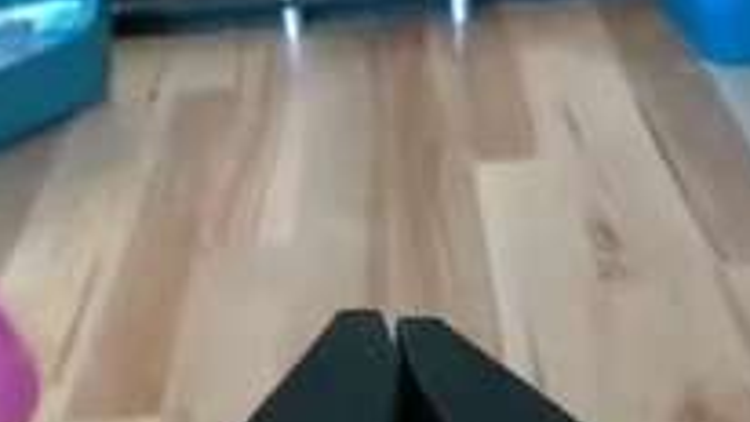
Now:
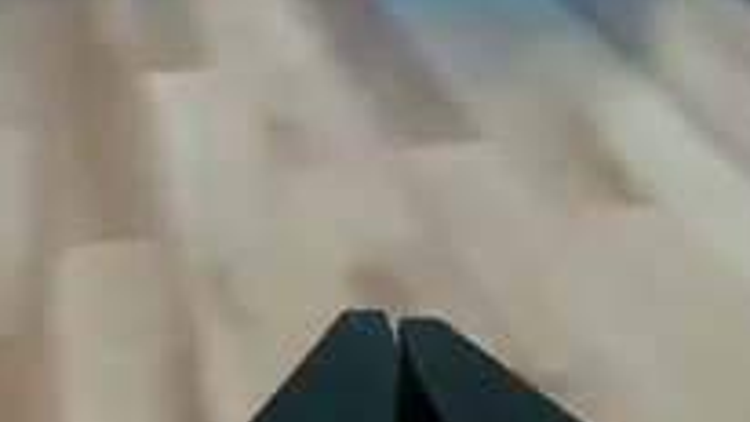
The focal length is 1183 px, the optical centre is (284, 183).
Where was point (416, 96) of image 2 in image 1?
[746, 204]
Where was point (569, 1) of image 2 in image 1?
out of view
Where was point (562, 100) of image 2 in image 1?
out of view
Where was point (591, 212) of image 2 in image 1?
out of view
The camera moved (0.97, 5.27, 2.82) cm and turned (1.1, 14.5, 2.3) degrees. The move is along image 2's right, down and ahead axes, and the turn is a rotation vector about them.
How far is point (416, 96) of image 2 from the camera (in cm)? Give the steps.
In image 1: (746, 204)
Lens distortion: small
With the camera's turn undone = (746, 204) rotated by (-1.1, -14.5, -2.3) degrees = (427, 213)
Parallax in y = 213 - 96 = 117 px
Pixels from centre = 213 - 183 = 30 px
Depth = (focal length * move down - pixels from centre * move ahead) / parallax = (1183 * 5.27 - 30 * 2.82) / 117 = (6234.41 - 84.6) / 117 = 6149.81 / 117 = 52.6 cm
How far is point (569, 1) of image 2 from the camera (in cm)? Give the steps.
In image 1: out of view, so can't triangulate
Depth by eye: about 61.8 cm
